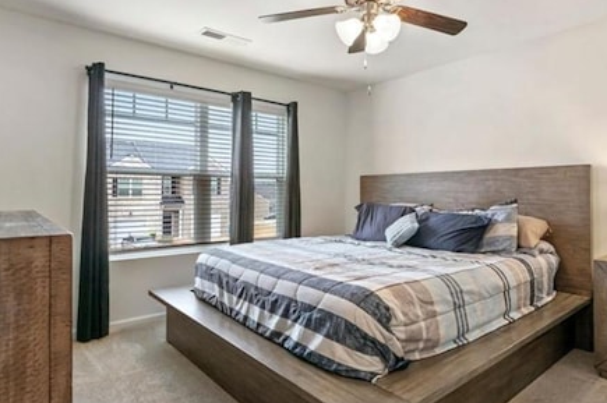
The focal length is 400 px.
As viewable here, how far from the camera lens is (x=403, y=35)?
3.30m

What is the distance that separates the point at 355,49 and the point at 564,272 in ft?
7.87

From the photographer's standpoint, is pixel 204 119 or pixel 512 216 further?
pixel 204 119

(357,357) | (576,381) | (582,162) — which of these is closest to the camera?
(357,357)

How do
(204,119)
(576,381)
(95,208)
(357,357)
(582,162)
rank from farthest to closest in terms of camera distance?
(204,119) → (95,208) → (582,162) → (576,381) → (357,357)

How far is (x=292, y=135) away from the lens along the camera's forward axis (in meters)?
4.63

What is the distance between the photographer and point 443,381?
5.42 ft

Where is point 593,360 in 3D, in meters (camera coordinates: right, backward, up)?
(2.02, -2.54, -1.11)

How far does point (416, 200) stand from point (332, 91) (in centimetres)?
188

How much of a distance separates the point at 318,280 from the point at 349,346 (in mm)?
415

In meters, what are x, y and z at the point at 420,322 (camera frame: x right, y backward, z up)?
(0.57, -1.86, -0.58)

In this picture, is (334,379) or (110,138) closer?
(334,379)

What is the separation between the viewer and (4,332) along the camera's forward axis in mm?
796

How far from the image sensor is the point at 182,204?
4.10 m

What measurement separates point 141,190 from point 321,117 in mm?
2252

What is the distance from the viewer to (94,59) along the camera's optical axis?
3609 millimetres

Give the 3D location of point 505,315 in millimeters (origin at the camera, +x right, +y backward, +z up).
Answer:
(1245, -2311, -702)

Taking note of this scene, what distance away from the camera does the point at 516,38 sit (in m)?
3.20

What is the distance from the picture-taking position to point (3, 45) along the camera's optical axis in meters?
3.29

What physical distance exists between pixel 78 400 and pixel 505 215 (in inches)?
122

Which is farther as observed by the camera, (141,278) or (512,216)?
(141,278)

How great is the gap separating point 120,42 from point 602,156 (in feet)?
13.5

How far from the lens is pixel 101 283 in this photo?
351cm
